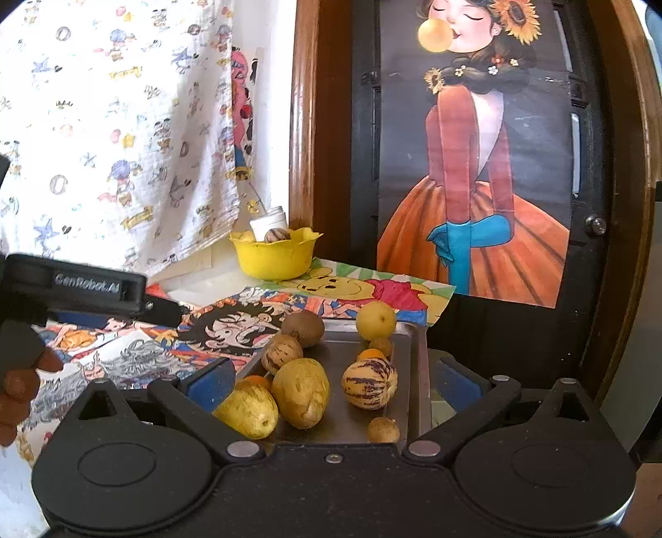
Q1. hey, quick one: if someone slid the tray at (343, 423) over to the small round brown fruit at (304, 325), would it be getting closer to the camera or farther from it?
A1. farther

Q2. So to get the yellow bowl at (281, 260) to the small round brown fruit at (304, 325), are we moving it closer to the camera or farther from the camera?
A2. closer

Q3. To land on the tray at (343, 423), should the small round brown fruit at (304, 325) move up or down on screen?
A3. down

